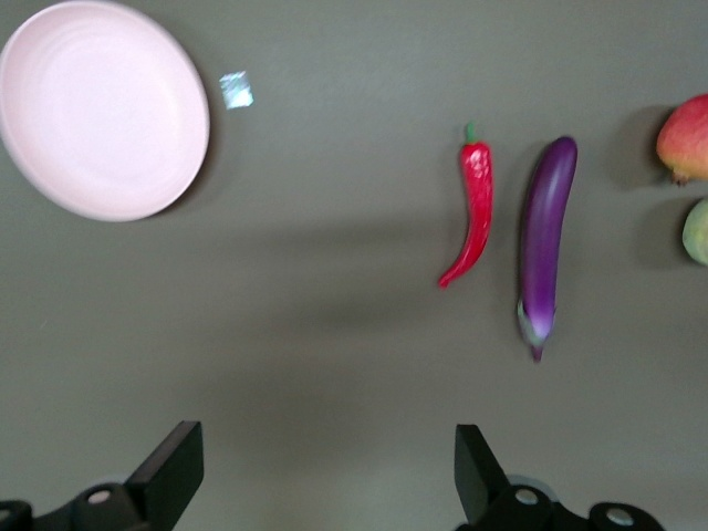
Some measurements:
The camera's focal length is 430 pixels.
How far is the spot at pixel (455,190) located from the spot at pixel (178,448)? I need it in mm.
Roughly 396 millimetres

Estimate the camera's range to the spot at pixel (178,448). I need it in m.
Roughly 0.130 metres

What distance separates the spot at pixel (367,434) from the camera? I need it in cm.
Roughly 54.3 centimetres

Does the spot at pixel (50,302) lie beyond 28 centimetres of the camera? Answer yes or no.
Yes

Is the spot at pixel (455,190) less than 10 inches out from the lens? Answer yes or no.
No

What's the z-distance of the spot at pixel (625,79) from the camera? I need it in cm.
Roughly 43.4 centimetres

